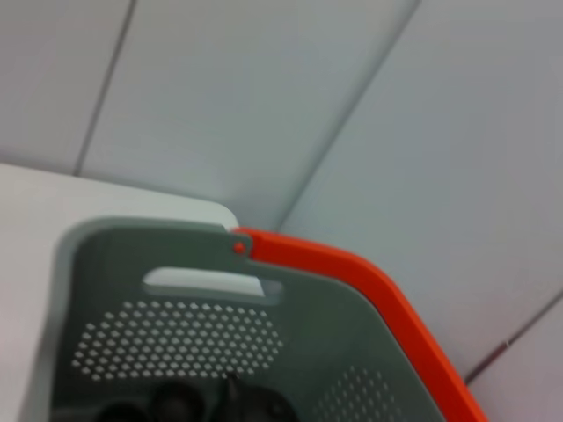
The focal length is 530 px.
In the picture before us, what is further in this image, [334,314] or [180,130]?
[180,130]

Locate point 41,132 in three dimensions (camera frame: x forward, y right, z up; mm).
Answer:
(610, -278, 93)

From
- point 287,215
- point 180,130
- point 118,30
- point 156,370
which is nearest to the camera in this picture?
point 156,370

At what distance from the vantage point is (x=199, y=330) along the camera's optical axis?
430mm

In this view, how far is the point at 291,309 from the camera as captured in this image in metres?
0.449

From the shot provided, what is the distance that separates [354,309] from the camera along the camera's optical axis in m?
0.446

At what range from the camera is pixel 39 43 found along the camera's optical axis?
0.545 m

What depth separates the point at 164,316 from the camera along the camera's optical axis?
0.406 metres

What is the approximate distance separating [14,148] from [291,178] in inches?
13.84

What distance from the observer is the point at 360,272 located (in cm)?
43.5

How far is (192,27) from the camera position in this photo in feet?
1.891

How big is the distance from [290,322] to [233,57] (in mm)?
320

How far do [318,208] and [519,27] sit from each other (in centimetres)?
34.3

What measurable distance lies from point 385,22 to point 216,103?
221 millimetres

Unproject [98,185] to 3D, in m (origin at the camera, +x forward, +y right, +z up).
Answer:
(0.667, -0.234, 0.035)

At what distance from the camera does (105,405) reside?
1.443ft

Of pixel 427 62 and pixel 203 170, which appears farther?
pixel 203 170

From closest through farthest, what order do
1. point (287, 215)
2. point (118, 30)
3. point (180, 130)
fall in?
point (118, 30) → point (180, 130) → point (287, 215)

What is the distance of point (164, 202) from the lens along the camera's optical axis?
0.704 metres

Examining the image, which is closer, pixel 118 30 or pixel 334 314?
pixel 334 314

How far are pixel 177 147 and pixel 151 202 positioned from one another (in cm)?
8.1

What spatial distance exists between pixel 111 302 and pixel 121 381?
0.099 metres

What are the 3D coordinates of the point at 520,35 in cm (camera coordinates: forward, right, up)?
(50.7, 22.0, 16.8)
